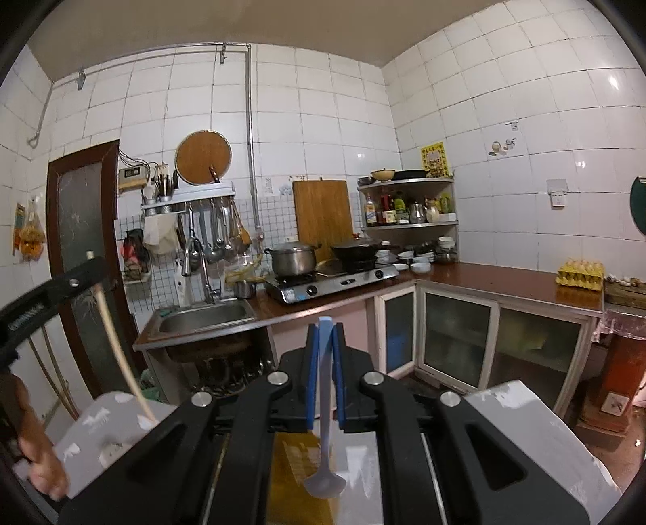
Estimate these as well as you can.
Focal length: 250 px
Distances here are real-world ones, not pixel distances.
- spatial distance the spot at pixel <399, 66> to the spot at pixel <479, 320>: 2.28 meters
- closest between the spot at pixel <399, 66> and the spot at pixel <440, 316>: the spot at pixel <440, 316>
- viewer distance to the spot at pixel <479, 320>: 1.08 meters
